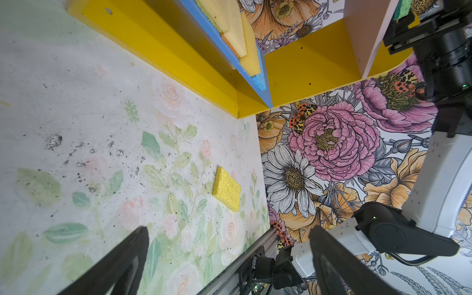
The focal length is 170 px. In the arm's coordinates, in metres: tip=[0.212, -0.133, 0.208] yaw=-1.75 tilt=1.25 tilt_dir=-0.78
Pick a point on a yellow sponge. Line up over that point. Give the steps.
Yellow sponge: at (227, 188)
Going straight down, the gripper lands at: (74, 232)
Error right in the image ≈ 0.305 m
Error up in the image ≈ 0.090 m
Image right, in the arm's axes = (cos(yaw), sin(yaw)) = (cos(-1.75), sin(-1.75)) = (-0.178, -0.984)
Image up, in the arm's axes = (-sin(yaw), cos(yaw)) = (0.984, -0.178)
Move = error right · image right + error up · image up = 0.305 · (-0.178, -0.984) + 0.090 · (0.984, -0.178) = (0.034, -0.316) m
New position = tip + move = (0.212, -0.133) + (0.034, -0.316) = (0.246, -0.449) m
Distance to move = √(0.034² + (-0.316)²) = 0.318 m
Already lined up (within 0.02 m)? 0.318 ≥ 0.02, so no
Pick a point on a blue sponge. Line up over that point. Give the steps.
Blue sponge: at (259, 79)
Going straight down, the gripper lands at: (74, 232)
Error right in the image ≈ 0.226 m
Error up in the image ≈ 0.321 m
Image right, in the arm's axes = (cos(yaw), sin(yaw)) = (cos(-1.75), sin(-1.75)) = (-0.178, -0.984)
Image up, in the arm's axes = (-sin(yaw), cos(yaw)) = (0.984, -0.178)
Move = error right · image right + error up · image up = 0.226 · (-0.178, -0.984) + 0.321 · (0.984, -0.178) = (0.276, -0.280) m
New position = tip + move = (0.212, -0.133) + (0.276, -0.280) = (0.488, -0.413) m
Distance to move = √(0.276² + (-0.280)²) = 0.393 m
Already lined up (within 0.02 m)? 0.393 ≥ 0.02, so no
